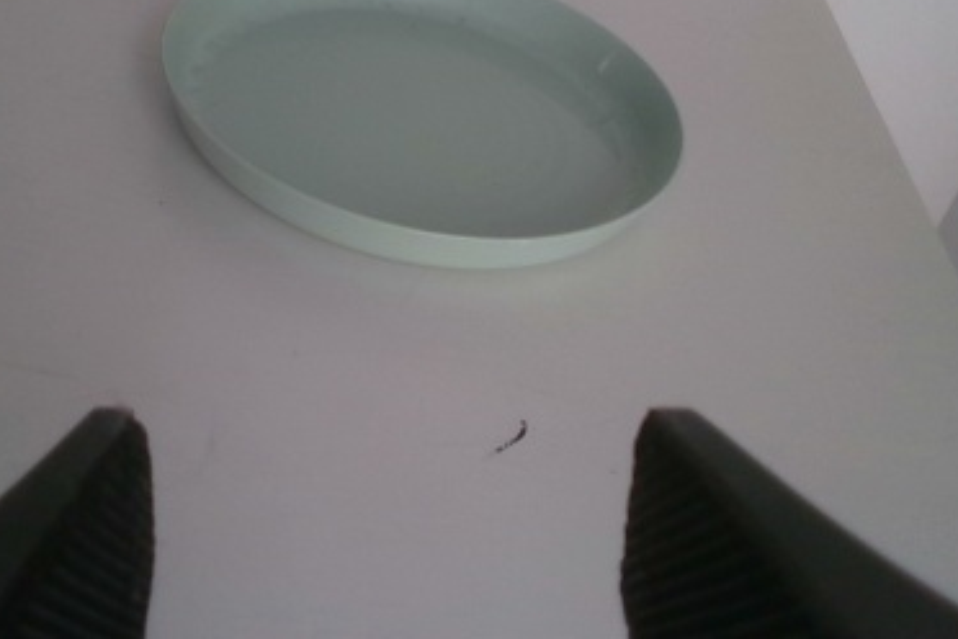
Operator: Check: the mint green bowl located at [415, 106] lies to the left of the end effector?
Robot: No.
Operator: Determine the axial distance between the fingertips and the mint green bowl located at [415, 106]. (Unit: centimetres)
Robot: 30.8
